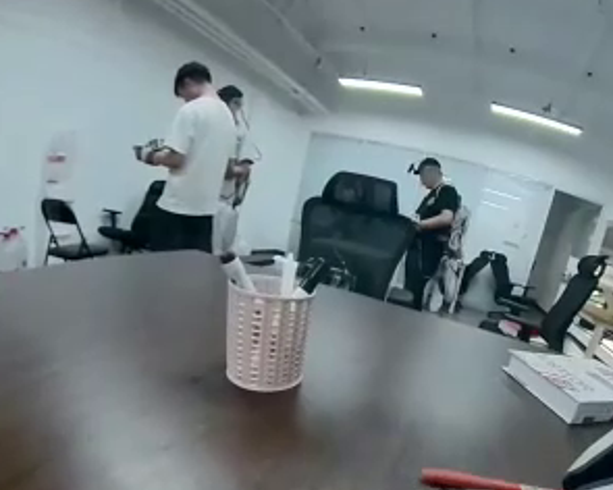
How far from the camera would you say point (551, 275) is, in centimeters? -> About 420.5 cm
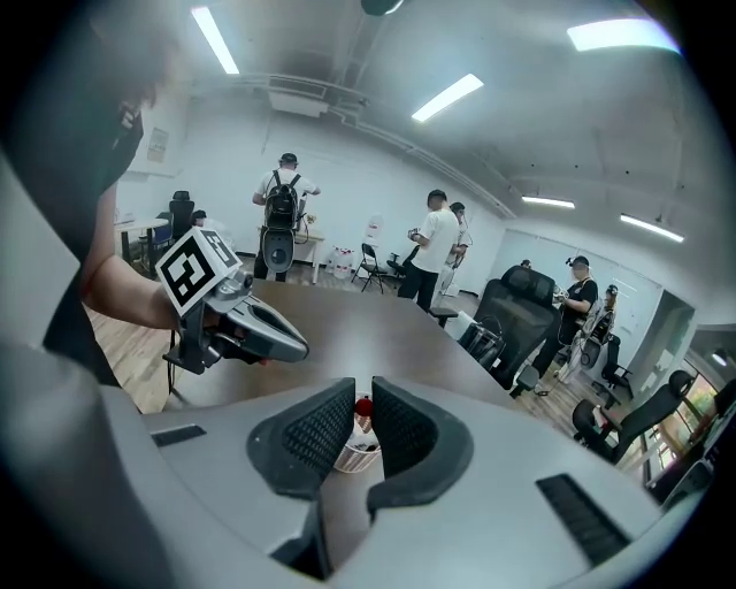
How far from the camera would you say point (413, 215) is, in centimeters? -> About 365.9 cm
